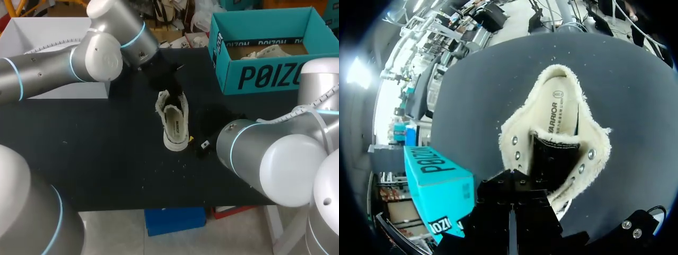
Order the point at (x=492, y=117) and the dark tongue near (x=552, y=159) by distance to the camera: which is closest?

dark tongue near (x=552, y=159)

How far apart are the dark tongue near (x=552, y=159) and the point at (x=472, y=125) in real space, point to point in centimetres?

23.9

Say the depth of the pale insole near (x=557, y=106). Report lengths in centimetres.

15.4

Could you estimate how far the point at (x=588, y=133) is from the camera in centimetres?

8.9

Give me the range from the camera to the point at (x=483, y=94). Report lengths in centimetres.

27.6

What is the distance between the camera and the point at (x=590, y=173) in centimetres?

7.0

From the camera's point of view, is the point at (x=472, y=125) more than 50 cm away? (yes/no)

no

